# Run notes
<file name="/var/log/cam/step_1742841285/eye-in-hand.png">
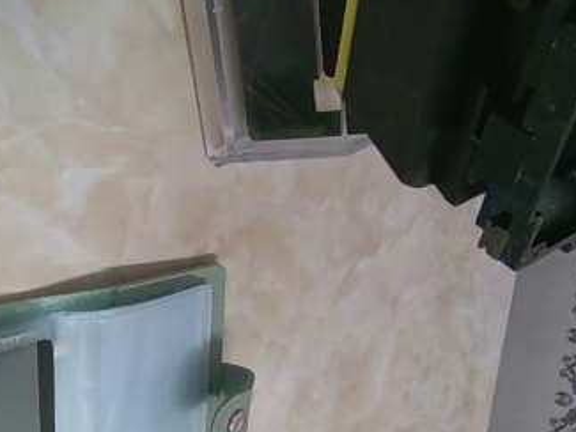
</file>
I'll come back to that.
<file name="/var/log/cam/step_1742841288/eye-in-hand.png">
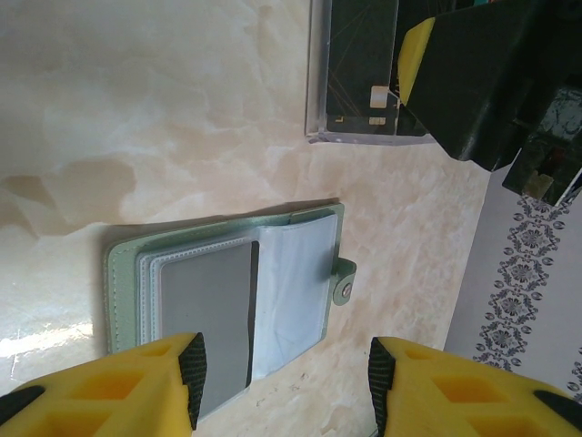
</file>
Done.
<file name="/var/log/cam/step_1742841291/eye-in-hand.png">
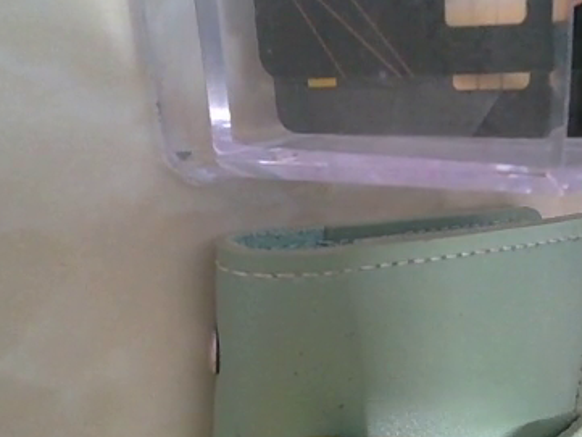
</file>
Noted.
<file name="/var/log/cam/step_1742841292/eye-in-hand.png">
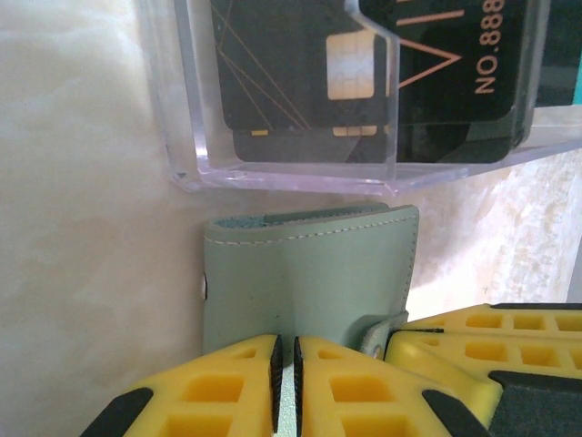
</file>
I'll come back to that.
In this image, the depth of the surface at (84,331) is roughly 3.0 inches.
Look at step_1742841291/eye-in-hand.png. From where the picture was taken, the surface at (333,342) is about 3.4 inches away.
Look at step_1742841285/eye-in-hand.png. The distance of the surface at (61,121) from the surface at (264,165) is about 4.1 inches.
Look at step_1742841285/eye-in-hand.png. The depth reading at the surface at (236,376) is 10.2 inches.
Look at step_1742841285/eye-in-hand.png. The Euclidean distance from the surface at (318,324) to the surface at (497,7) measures 7.9 inches.
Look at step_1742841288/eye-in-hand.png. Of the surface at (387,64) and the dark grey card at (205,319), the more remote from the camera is the surface at (387,64).
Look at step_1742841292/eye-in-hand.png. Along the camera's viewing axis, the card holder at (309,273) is 3.7 inches out.
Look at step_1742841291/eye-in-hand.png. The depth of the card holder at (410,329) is 3.6 inches.
